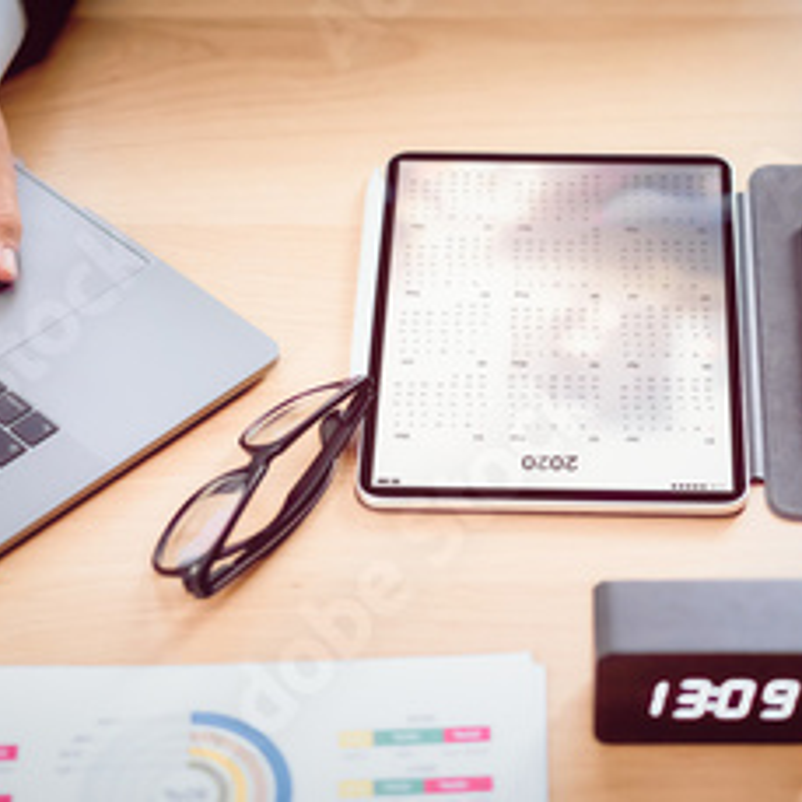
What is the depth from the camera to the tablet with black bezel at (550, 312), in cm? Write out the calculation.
Edge pixels: (354, 334), (743, 334)
Real size across the view ≈ 23.3 cm
Size in the image = 743 - 354 = 389 px
Focal length ≈ 1410 px
Depth = focal length · real size / size in the image = 1410 · 23.3 / 389 = 84.5 cm
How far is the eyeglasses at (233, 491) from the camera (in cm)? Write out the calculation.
Edge pixels: (367, 376), (185, 591)
Real size across the view ≈ 17.0 cm
Size in the image = √((367 - 185)² + (591 - 376)²) = 282 px
Depth = focal length · real size / size in the image = 1410 · 17.0 / 282 = 85.0 cm
